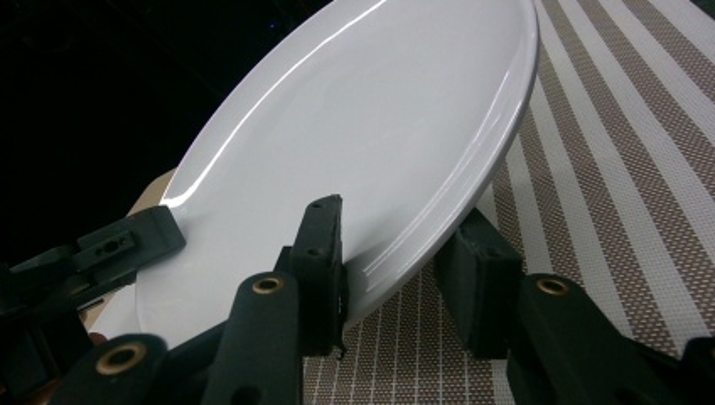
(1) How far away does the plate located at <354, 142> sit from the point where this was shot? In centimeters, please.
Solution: 16.9cm
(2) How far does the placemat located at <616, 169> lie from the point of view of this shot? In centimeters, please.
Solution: 19.3cm
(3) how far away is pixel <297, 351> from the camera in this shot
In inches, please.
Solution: 2.1in
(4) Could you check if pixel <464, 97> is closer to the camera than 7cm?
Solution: nope
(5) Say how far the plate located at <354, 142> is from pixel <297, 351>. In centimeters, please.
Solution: 12.5cm
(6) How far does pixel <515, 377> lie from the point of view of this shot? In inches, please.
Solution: 2.8in
